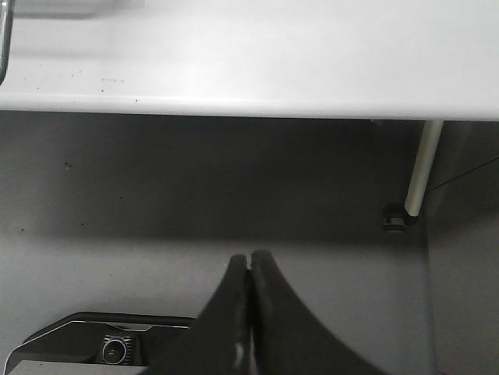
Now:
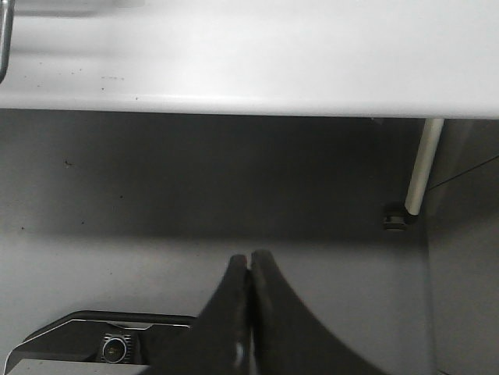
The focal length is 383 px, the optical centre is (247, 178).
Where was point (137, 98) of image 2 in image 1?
[137, 100]
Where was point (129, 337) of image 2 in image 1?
[128, 338]
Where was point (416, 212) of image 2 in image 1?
[416, 214]
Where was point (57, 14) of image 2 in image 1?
[56, 16]
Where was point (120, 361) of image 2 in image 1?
[120, 362]
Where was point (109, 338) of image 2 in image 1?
[109, 340]
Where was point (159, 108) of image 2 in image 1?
[159, 110]
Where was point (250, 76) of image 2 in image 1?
[250, 78]
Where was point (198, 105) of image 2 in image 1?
[198, 107]
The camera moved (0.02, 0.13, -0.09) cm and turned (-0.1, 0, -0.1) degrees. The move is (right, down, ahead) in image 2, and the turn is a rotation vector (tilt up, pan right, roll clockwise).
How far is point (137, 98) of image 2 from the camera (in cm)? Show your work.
Match in image 1: (137, 100)
Lens distortion: small
Corrected for the turn = (137, 100) rotated by (0.1, 0, 0.1) degrees = (137, 99)
Parallax in y = 99 - 98 = 1 px, too small to triangulate
Estimated depth: about 35.3 cm
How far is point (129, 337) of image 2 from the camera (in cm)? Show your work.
Match in image 1: (128, 338)
Lens distortion: small
Corrected for the turn = (128, 338) rotated by (0.1, 0, 0.1) degrees = (128, 337)
Parallax in x = 128 - 129 = -1 px, too small to triangulate
Estimated depth: about 89.6 cm
